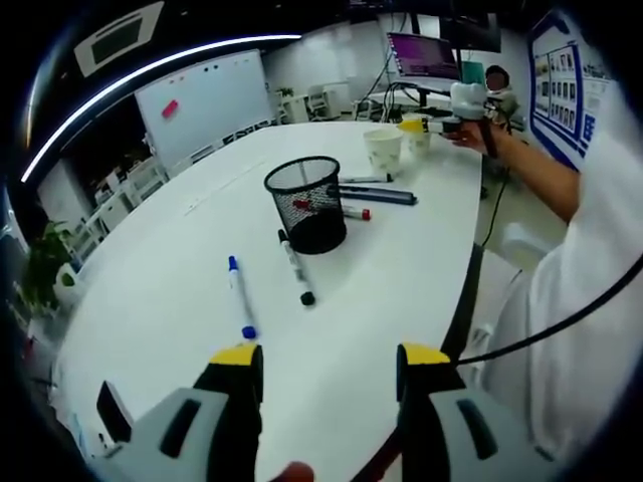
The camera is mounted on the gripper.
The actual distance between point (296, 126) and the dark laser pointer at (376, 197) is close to eight hundred forty-two millimetres.
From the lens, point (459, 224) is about two hundred sixty-one millimetres away.
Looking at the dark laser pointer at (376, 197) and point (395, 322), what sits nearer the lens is point (395, 322).
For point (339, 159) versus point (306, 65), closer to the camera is point (339, 159).
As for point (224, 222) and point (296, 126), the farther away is point (296, 126).
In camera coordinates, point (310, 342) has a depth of one hundred eighty-seven millimetres.
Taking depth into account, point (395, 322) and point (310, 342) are eighty-three millimetres apart.
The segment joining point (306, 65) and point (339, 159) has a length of five thousand two hundred fifty-six millimetres.
